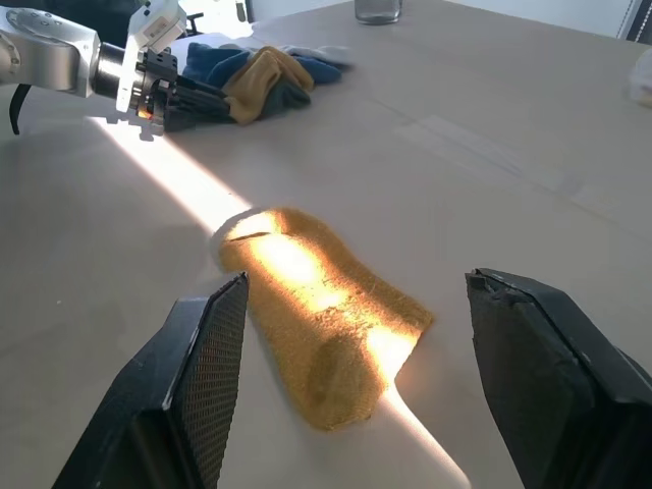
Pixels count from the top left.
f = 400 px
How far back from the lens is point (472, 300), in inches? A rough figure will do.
4
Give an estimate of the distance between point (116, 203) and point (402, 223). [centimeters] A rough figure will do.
24
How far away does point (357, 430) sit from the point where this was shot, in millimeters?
185
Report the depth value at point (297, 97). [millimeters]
449
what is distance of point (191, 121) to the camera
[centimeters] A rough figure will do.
43
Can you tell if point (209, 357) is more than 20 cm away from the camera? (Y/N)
N.
